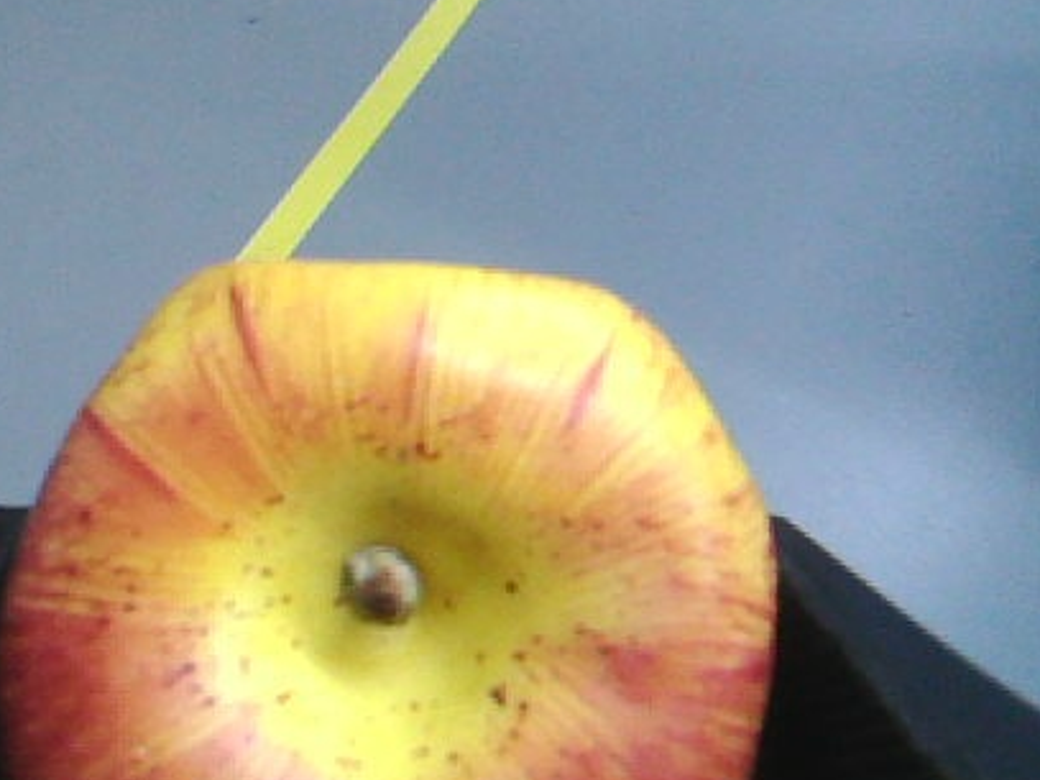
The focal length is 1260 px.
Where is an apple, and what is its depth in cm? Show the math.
Position in the image: (387, 627)
Edge pixels: (6, 600), (772, 600)
Size in pixels = 772 − 6 = 766 px
True size ≈ 6.4 cm
Distance = focal length × true size ÷ size in pixels = 1260 × 6.4 ÷ 766 = 10.5 cm
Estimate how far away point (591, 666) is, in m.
0.101
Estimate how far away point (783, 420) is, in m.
1.348
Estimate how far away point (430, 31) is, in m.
1.758
